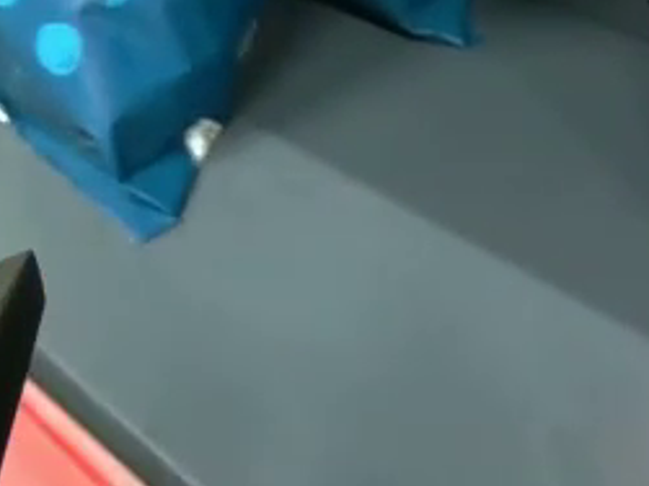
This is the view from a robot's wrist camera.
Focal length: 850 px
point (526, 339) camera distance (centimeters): 25
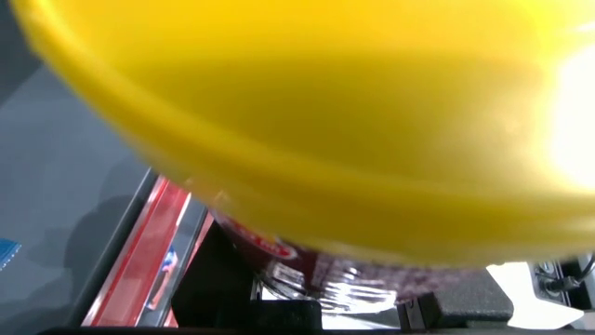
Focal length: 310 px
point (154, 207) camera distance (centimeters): 23
